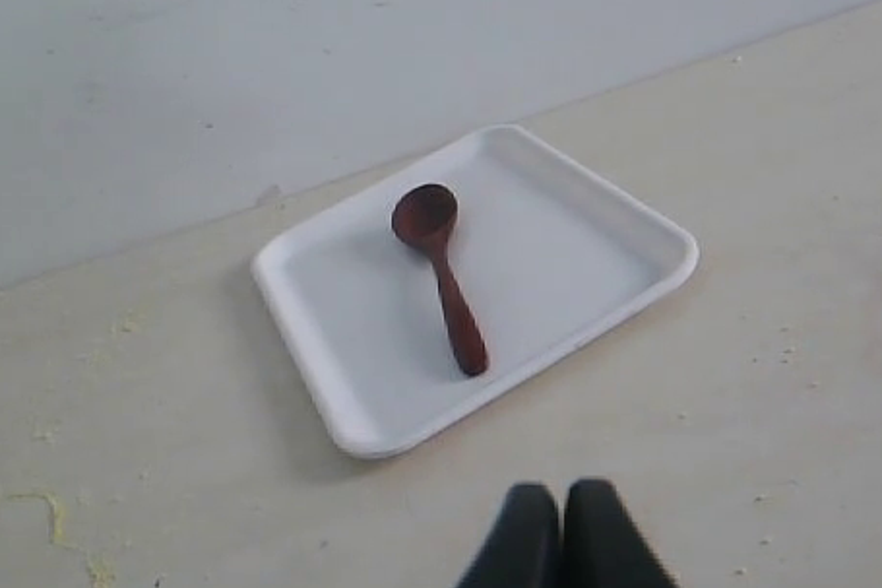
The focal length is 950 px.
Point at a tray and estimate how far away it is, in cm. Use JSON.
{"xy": [570, 249], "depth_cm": 52.1}
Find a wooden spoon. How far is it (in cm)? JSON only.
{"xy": [448, 295], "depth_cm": 50.0}
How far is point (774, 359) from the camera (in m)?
0.404
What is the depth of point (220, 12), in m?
0.620
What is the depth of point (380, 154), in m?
0.687
